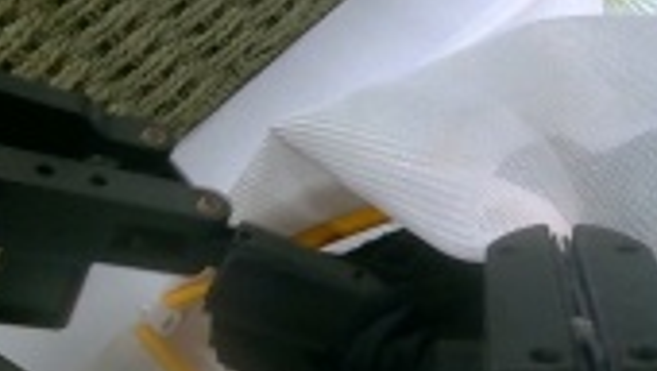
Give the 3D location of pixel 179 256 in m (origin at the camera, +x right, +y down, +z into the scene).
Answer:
(-0.031, 0.016, 0.187)

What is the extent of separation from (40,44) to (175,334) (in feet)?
0.352

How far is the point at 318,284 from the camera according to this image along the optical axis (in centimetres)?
17.6

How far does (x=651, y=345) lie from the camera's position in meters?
0.077

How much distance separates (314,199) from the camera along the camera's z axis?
19.1 centimetres

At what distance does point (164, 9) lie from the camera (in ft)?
1.024

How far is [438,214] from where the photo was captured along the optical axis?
0.160m

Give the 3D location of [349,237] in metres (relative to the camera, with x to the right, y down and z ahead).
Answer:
(0.005, 0.012, 0.191)

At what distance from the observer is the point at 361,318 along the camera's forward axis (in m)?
0.175

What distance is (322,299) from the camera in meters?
0.177

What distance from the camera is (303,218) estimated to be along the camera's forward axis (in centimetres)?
19.4

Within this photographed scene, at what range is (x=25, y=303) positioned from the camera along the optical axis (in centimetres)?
19.1

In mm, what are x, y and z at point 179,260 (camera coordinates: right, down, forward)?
(-31, 16, 188)
